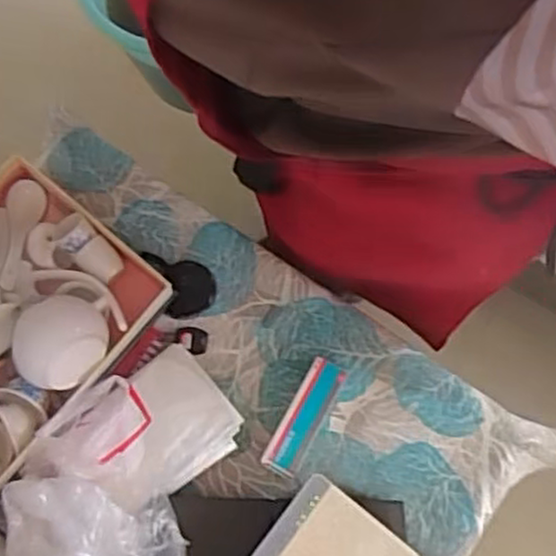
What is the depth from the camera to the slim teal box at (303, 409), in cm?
65.5
